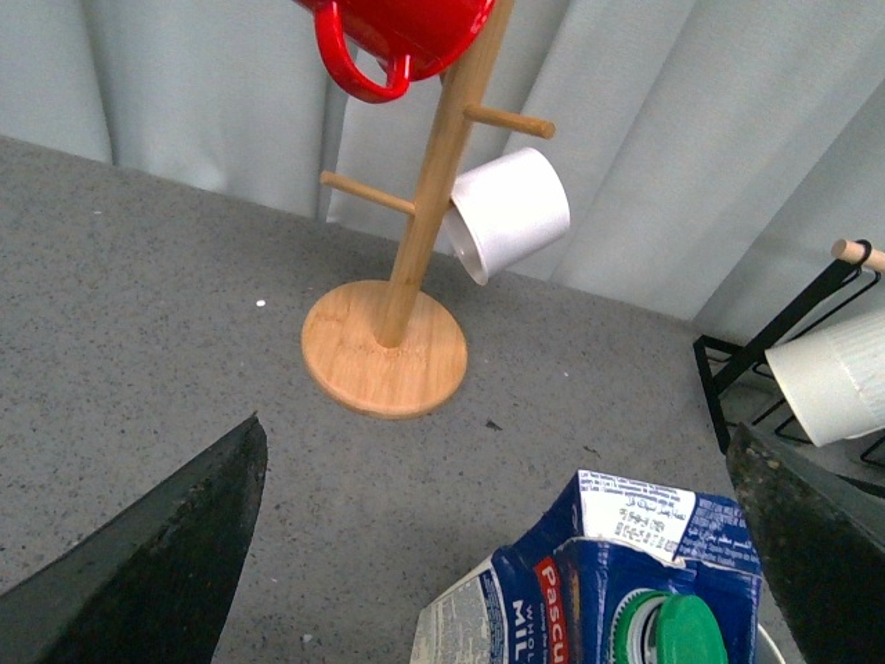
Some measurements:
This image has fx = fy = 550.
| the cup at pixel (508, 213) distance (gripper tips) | 251 mm |
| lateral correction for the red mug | Left |
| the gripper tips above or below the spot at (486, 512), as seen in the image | Above |
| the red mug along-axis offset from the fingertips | 171 mm |
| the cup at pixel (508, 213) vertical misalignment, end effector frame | Down by 33 mm |
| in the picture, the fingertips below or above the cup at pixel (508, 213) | Below |
